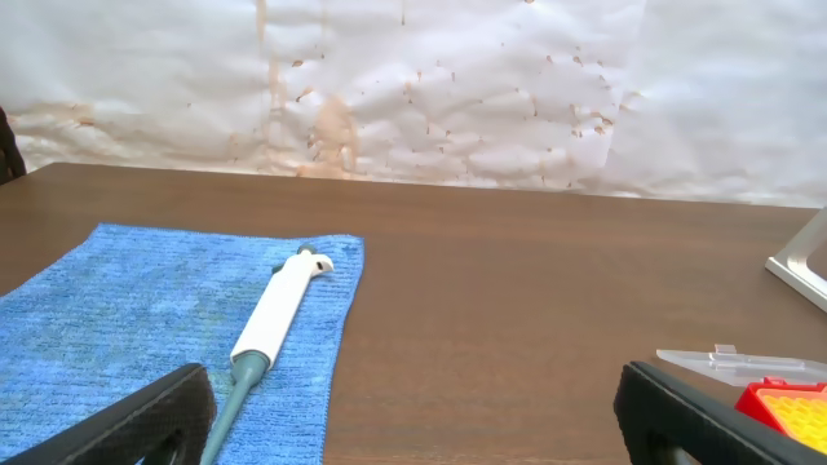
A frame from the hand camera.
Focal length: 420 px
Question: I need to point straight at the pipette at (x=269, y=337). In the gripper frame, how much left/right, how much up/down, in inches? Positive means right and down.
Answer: -4.4, 5.2

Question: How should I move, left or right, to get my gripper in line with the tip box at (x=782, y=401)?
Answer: right

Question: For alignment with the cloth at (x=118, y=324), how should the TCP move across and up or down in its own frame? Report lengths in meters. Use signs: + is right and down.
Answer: -0.243, 0.140

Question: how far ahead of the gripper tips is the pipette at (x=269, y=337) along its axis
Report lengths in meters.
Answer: 0.165

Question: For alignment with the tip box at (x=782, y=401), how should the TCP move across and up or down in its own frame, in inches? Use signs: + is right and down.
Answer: 8.2, 4.6

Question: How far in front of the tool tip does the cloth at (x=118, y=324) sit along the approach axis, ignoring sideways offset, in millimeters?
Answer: 180

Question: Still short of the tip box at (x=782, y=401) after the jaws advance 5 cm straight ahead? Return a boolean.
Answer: true

